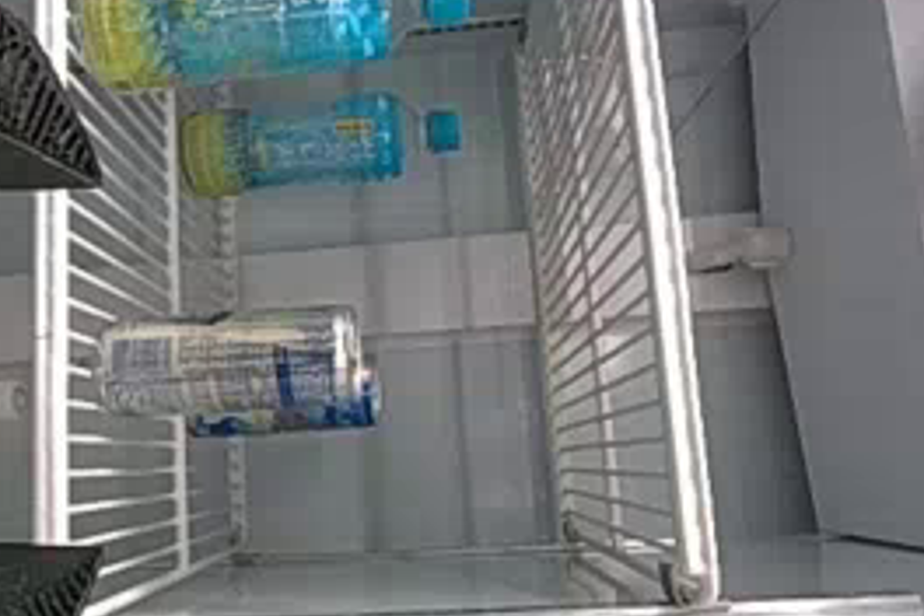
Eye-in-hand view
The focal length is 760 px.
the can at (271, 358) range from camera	38.8 centimetres.
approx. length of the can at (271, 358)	13.4 centimetres.
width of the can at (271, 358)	4.7 centimetres.
